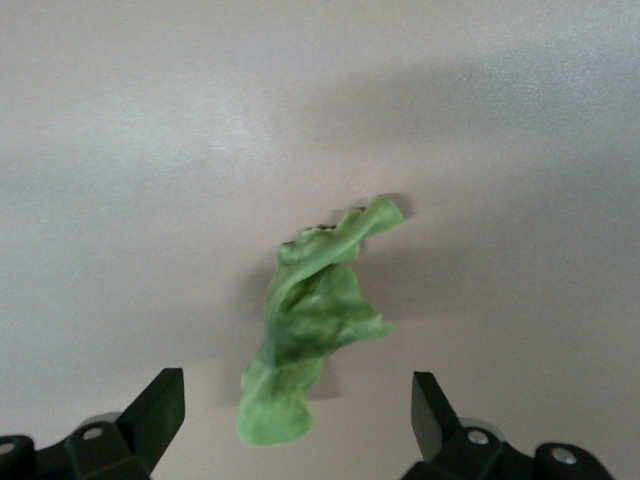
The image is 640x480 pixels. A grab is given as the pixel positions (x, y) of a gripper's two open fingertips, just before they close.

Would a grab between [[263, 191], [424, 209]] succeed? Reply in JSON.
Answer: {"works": false, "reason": "slips"}

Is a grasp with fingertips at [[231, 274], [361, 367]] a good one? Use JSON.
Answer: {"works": true}

